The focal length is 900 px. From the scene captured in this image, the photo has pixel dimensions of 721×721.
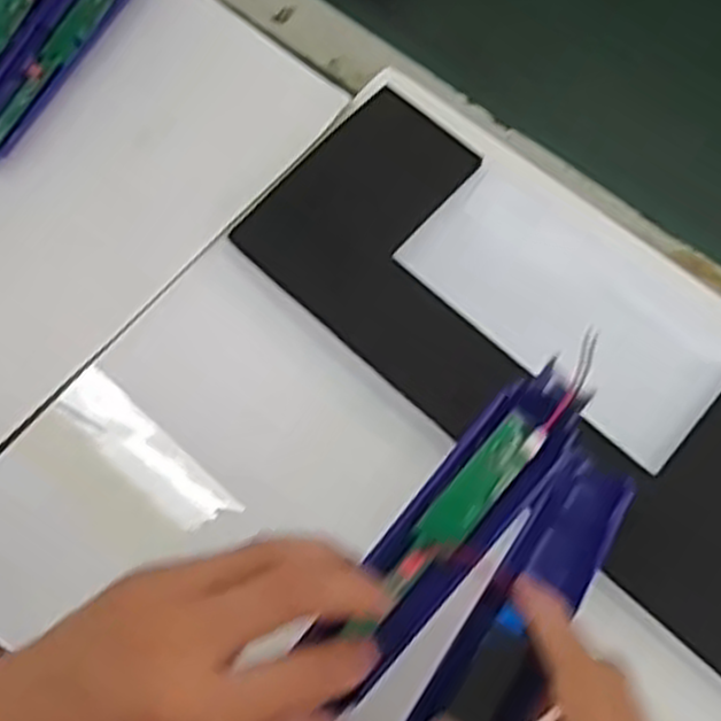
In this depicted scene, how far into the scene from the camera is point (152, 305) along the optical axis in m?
0.496

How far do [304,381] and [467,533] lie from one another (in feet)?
0.587

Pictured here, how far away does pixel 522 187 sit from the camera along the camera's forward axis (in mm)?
508

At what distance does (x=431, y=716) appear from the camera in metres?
0.349

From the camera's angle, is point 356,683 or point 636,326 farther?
point 636,326

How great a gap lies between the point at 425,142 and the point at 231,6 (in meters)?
0.156

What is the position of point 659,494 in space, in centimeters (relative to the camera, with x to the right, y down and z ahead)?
(15.0, 6.7, 45.3)

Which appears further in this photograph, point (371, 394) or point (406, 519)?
point (371, 394)

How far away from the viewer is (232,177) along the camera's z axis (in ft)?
1.683

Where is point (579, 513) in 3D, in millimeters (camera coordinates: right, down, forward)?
(93, 65, 387)

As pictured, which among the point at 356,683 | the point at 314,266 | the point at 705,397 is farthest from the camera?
the point at 314,266

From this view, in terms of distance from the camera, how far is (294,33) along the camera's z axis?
55.0 cm

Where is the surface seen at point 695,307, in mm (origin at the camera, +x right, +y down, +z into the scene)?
(184, -29, 485)

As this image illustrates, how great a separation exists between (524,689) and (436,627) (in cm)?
3.9

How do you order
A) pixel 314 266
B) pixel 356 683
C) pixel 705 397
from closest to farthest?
pixel 356 683
pixel 705 397
pixel 314 266

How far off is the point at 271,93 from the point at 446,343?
18.2 cm

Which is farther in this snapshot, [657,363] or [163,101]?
[163,101]

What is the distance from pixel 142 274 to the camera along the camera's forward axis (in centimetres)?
49.7

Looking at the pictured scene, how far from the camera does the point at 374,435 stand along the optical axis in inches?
21.26

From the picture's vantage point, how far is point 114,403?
49.0 cm

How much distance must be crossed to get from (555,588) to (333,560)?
96 millimetres

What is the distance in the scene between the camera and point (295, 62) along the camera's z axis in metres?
0.537

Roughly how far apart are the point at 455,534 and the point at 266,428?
0.176 m
